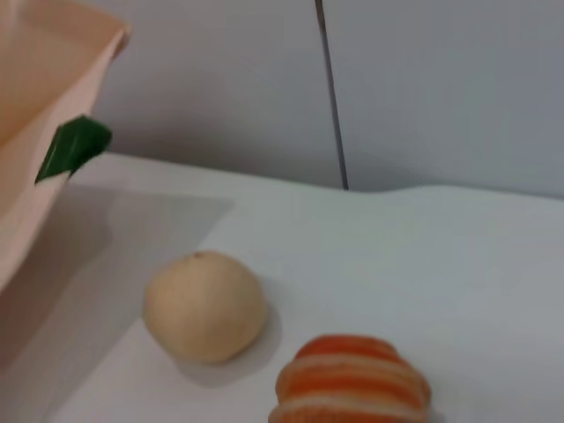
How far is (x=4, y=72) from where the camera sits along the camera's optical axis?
38.0cm

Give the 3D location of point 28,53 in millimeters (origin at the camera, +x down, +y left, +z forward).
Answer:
(-111, 180, 375)

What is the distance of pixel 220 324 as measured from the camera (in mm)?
307

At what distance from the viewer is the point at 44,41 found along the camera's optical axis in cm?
37.1

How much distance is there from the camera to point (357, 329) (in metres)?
0.342

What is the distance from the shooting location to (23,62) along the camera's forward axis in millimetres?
378

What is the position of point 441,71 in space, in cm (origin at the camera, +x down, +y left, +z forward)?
(-9.7, -10.5, 36.9)

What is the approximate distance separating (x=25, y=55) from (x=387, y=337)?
0.311 metres

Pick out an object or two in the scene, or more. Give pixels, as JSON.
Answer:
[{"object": "bun", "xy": [204, 306]}]

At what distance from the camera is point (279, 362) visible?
33.3cm

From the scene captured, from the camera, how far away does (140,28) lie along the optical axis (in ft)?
1.517

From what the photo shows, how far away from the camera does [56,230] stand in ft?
1.570
